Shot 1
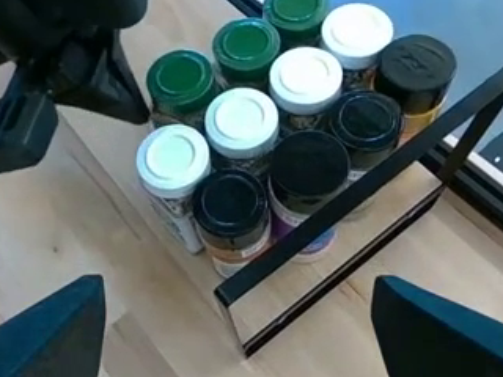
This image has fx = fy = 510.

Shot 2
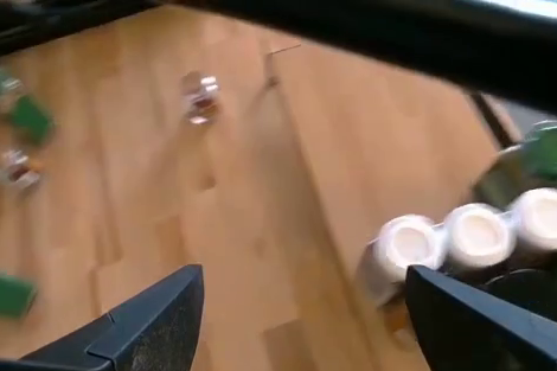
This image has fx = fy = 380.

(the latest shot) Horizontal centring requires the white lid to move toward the left.
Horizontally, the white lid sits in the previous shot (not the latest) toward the left.
